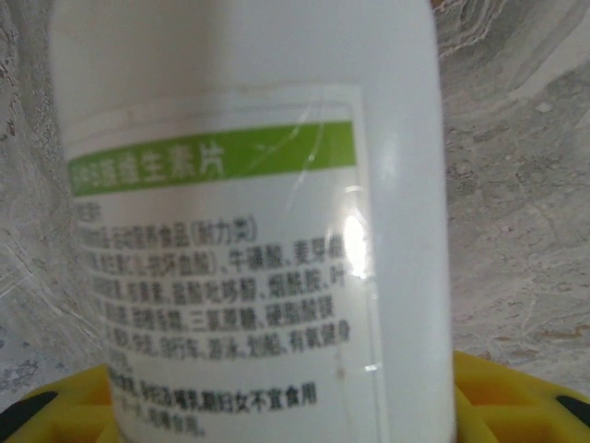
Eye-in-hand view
Question: how much further is pixel 454,271 than pixel 569,171 from the cam
Give it in millimeters.
Answer: 34 millimetres

Question: 200 millimetres — is pixel 458,217 closer than that to the camera?
Answer: yes

Question: Tell me which of pixel 572,177 and the white bottle at 249,221 is more distant from the lens.
Answer: pixel 572,177

Question: Say whether pixel 533,343 sits closer to the lens than pixel 454,363 does.
Answer: no

Question: dist the white bottle at 249,221 to pixel 231,336 (millimeters)?
Answer: 14 millimetres

Question: How far are pixel 533,343 and pixel 572,177 from each other (millimeters)?
Answer: 69 millimetres

Question: Find the distance between pixel 231,336 and the camera. Give it in millimeters.
Answer: 45 millimetres

